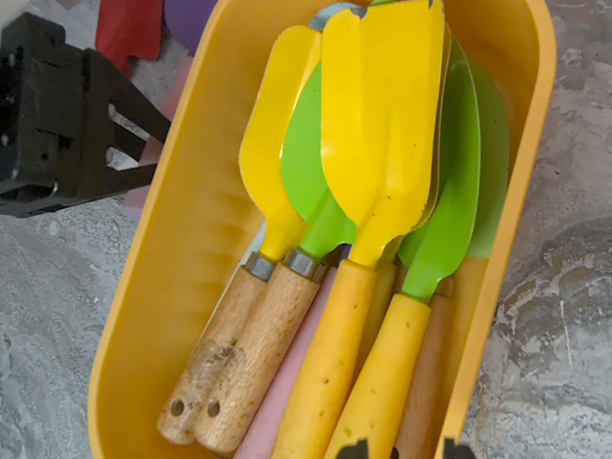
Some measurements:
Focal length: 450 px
Operator: How much distance separates the camera from the spot at pixel (566, 61)? Give it in inches. Number only.
Robot: 7.7
Operator: Which of the spot at pixel (23, 171) or the spot at pixel (455, 192) is the shorter distance from the camera?
Robot: spot at pixel (455, 192)
Operator: Can you measure the spot at pixel (344, 79) to the spot at pixel (35, 106)? Give it in inches. Number only.
Robot: 4.9
Operator: how far away is the spot at pixel (527, 360) from the camera in this shot
Give it in inches. Number only.
Robot: 7.4
Operator: Compute the norm of the vector from the spot at pixel (23, 171) to the spot at pixel (566, 61). Give it in inches. Number only.
Robot: 9.5
Operator: What's the spatial distance between the spot at pixel (527, 360) and the spot at pixel (219, 449)? Give it in inches. Number only.
Robot: 5.5
Operator: What depth does the camera see the spot at pixel (344, 79) at? Give it in inches. Number only.
Robot: 7.5
Operator: Range to the spot at pixel (219, 449)? Give it in inches. Number only.
Robot: 8.4
